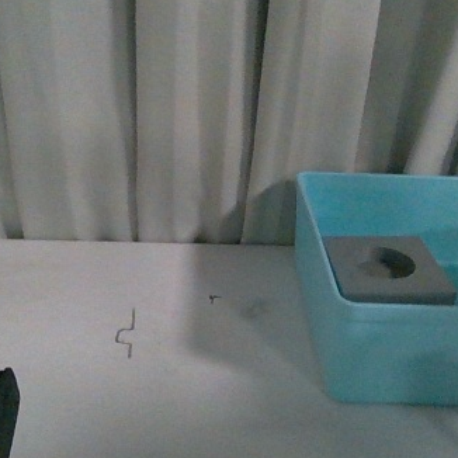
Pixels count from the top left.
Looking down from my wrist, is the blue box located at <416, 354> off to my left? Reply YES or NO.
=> NO
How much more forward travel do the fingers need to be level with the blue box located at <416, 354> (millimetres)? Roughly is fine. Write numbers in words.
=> Two hundred thirty-nine millimetres
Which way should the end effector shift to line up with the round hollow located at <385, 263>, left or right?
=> Right
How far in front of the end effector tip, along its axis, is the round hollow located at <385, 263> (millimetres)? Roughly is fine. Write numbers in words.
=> Three hundred forty-seven millimetres
